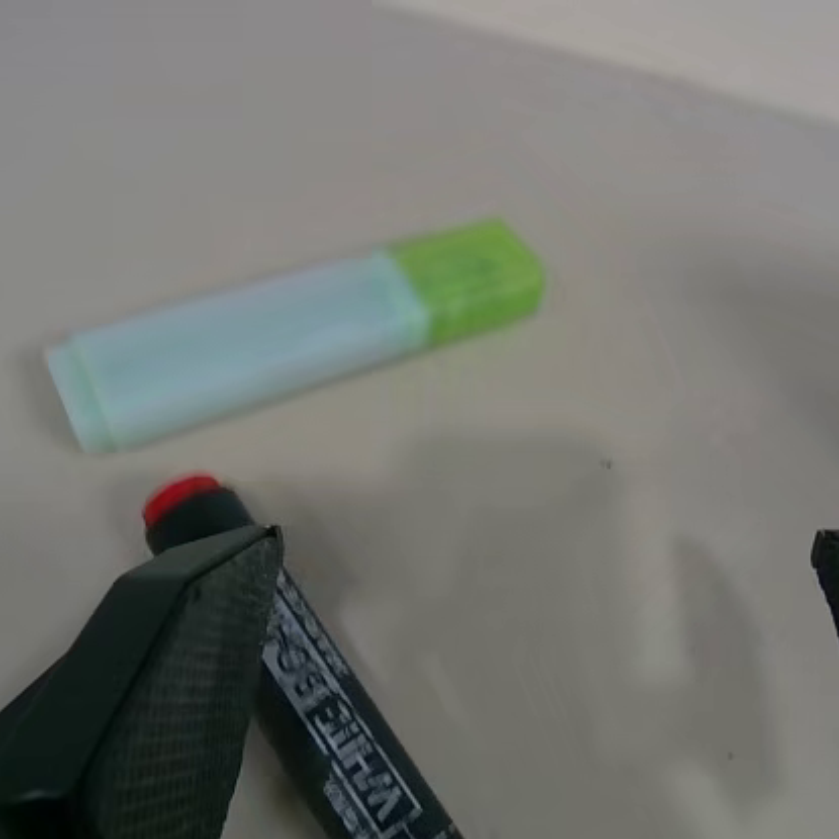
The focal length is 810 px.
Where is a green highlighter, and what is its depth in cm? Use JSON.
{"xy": [162, 373], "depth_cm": 16.6}
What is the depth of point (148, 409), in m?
0.163
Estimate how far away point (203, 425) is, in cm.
17.1
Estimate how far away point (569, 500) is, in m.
0.182
